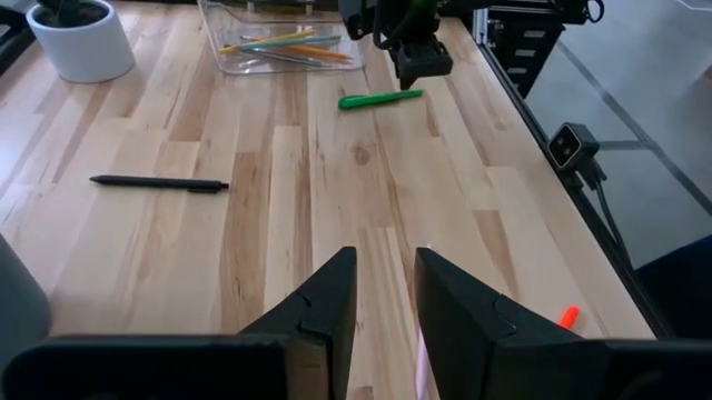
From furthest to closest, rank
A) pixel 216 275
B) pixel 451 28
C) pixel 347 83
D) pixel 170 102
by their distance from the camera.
pixel 451 28
pixel 347 83
pixel 170 102
pixel 216 275

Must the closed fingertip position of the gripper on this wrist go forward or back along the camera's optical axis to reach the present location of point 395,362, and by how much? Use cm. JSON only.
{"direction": "forward", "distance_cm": 19.3}

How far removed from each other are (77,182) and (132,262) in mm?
131

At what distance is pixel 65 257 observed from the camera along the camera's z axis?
33.1 cm

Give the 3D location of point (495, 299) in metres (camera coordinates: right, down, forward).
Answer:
(0.028, 0.019, 0.072)

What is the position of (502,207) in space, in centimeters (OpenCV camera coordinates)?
(16.9, 0.5, 42.3)

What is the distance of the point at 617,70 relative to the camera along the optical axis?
8.453ft

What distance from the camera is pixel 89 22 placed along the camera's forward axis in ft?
1.548

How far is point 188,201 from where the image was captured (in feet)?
1.260

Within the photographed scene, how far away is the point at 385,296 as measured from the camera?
1.113ft

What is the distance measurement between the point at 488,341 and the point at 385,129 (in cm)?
44.7

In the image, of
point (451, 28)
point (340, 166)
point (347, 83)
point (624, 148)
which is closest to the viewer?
point (340, 166)

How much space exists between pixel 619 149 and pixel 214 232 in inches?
91.66

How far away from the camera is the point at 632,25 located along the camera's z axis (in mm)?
3098

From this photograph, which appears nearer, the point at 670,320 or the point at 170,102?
the point at 670,320

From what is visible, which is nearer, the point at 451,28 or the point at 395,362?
the point at 395,362

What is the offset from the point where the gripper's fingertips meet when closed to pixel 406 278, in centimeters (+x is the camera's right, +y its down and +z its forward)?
(3.7, 5.5, 24.4)

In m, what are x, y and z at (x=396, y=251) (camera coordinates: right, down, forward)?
(0.039, 0.050, 0.371)

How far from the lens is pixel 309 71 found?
1.840 ft

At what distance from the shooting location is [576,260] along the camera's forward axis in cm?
38.5

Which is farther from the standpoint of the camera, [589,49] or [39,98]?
[589,49]

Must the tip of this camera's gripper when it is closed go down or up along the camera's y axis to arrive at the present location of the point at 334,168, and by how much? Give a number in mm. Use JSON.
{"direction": "up", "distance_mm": 61}

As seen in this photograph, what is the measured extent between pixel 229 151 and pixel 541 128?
0.435 meters

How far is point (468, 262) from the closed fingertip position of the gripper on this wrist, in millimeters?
284

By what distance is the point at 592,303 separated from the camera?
0.354 m

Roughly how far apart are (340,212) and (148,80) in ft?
1.163

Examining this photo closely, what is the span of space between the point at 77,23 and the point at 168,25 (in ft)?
0.558
